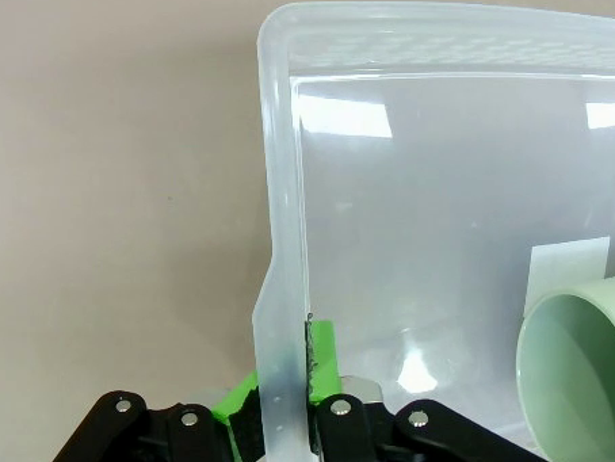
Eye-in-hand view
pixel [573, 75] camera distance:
0.185 meters
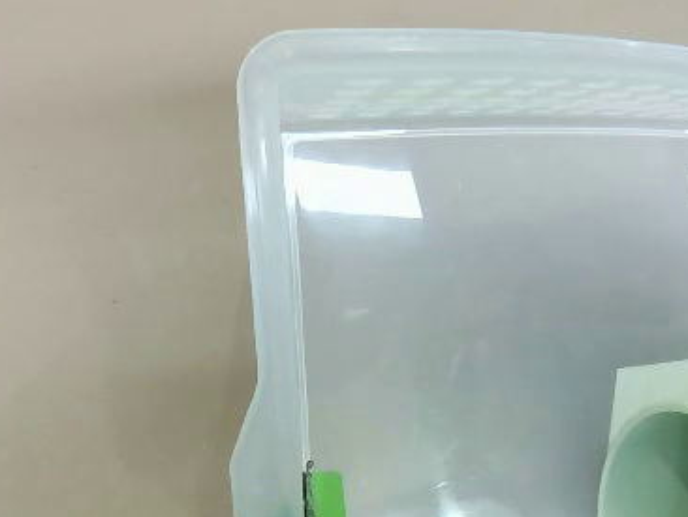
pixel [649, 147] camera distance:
0.206 meters
